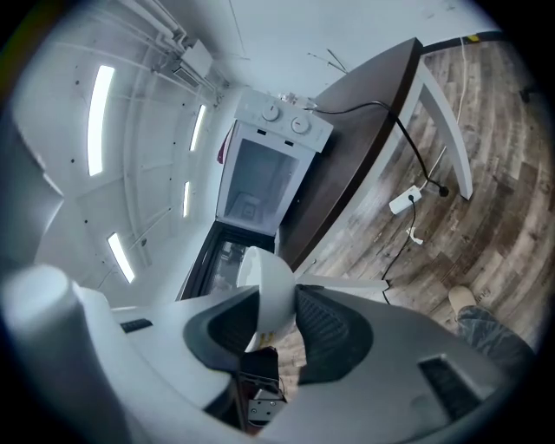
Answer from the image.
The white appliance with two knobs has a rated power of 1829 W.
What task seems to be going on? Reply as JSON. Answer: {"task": "holding a white object in the gripper"}
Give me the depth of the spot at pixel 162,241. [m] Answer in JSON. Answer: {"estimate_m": 3.40}
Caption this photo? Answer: Gripper holding a white object near a table
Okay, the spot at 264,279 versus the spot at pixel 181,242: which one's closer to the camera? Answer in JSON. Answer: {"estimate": "spot at 264,279"}
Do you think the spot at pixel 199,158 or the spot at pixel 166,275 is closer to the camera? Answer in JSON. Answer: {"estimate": "spot at pixel 166,275"}
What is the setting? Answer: It is an indoor room with wood-look flooring and a dark-topped table.
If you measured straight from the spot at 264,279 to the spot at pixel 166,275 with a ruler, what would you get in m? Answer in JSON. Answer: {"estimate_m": 4.57}
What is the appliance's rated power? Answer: 1829 W
